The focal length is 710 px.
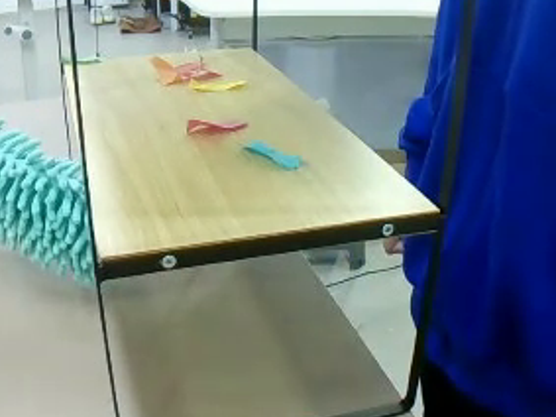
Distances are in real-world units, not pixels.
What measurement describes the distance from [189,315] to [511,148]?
0.296 m

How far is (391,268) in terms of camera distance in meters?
2.372

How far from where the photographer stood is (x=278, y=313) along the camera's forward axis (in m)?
0.598

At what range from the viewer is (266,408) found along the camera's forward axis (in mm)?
491

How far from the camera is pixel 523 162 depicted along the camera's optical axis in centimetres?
51.0

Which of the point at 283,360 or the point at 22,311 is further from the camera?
the point at 22,311

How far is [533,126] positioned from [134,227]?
0.297m

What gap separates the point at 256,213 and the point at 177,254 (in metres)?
0.058

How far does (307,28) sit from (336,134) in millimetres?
1397

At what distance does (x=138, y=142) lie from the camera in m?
0.501

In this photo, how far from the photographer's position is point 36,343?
54.5 cm

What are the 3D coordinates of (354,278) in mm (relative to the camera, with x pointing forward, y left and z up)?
(2320, -254, -229)

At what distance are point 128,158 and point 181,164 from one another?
0.132 feet

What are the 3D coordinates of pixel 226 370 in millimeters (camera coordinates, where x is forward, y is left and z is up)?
(528, 39, -123)

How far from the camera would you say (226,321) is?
1.914ft

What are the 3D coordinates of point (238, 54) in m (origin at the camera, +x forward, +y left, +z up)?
(0.720, 0.041, 0.160)

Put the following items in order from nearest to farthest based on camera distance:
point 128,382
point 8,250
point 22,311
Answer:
point 128,382
point 22,311
point 8,250

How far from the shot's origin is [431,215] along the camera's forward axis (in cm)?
41.2

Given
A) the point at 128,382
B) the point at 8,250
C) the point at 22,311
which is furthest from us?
the point at 8,250

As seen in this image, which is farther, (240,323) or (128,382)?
(240,323)

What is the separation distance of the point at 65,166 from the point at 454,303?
1.203ft

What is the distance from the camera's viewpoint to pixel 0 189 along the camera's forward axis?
577 millimetres
